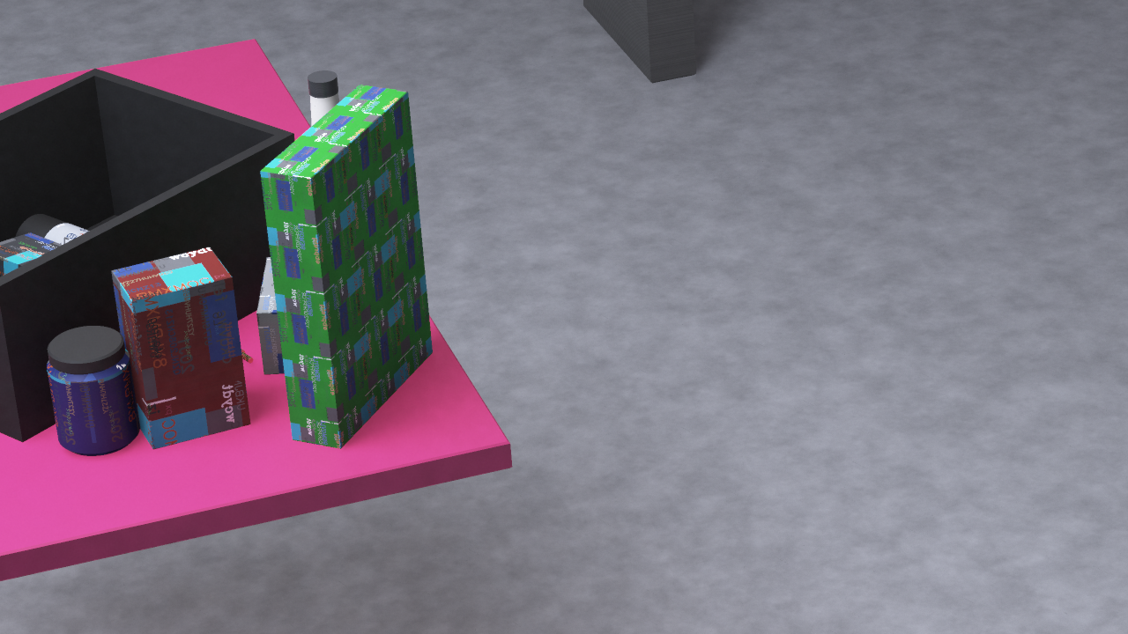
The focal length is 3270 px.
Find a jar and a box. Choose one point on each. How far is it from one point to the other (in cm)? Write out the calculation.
Jar: at (92, 391), depth ≈ 308.6 cm
Box: at (182, 346), depth ≈ 309.3 cm
Gap in the image plane ≈ 9.4 cm
Depth gap = 309.3 − 308.6 = 0.7 cm
Total distance = √(gap in the image plane² + depth gap²) = √(9.4² + 0.7²) = 9.4 cm
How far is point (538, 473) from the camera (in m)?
4.771
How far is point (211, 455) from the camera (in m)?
3.113
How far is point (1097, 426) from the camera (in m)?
4.787
